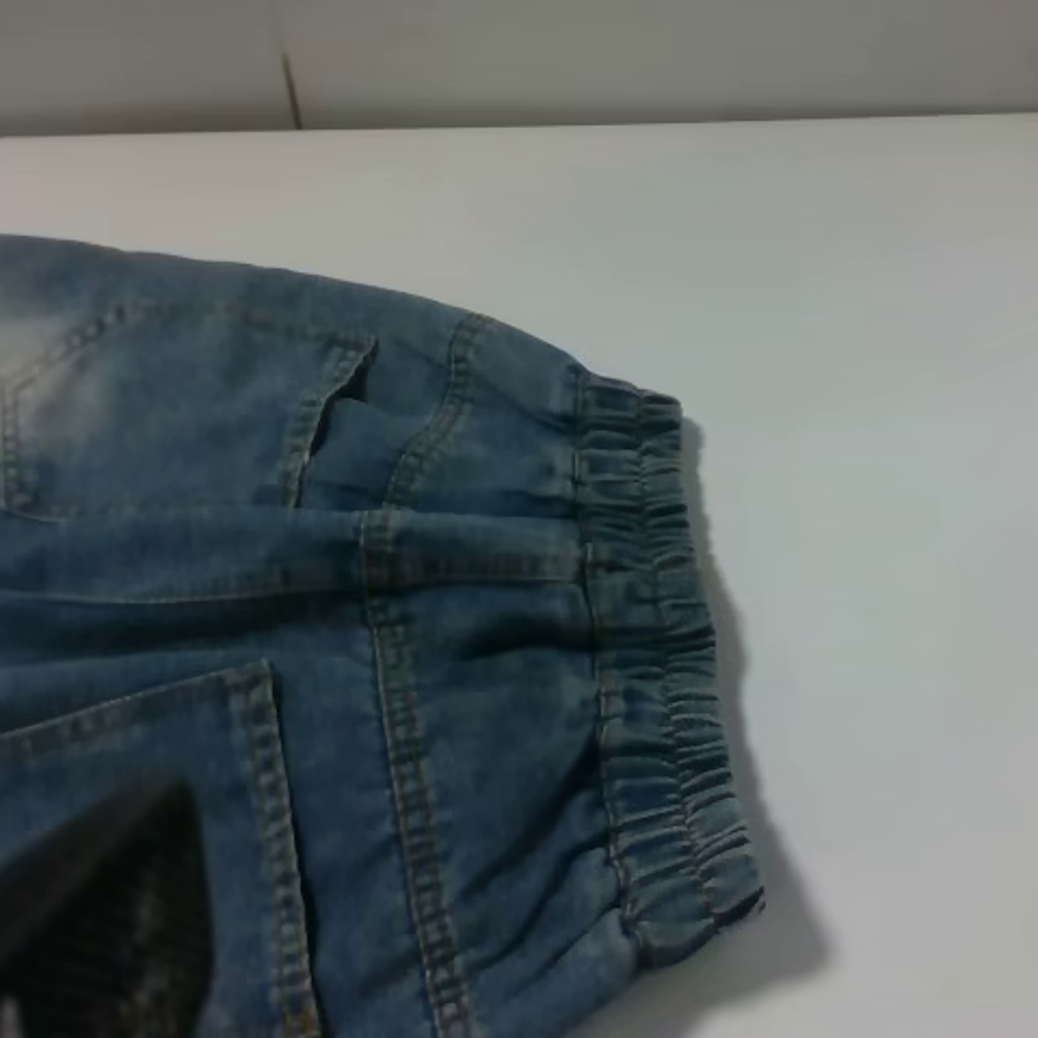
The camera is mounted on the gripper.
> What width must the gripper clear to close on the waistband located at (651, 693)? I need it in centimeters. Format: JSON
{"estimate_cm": 4.0}
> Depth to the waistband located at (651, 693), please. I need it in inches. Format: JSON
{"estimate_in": 16.8}
